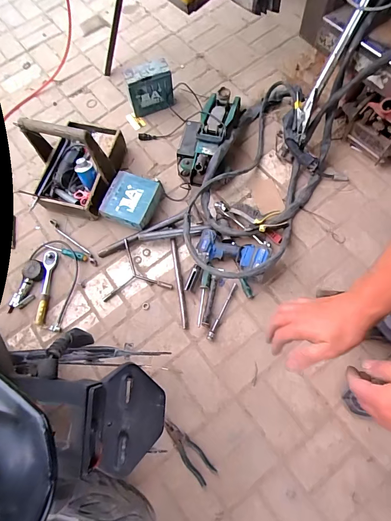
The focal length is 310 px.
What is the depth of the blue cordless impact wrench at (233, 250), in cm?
103.2
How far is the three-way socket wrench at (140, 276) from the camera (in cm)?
105.5
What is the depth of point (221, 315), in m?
0.998
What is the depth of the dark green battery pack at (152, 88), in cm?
124.7
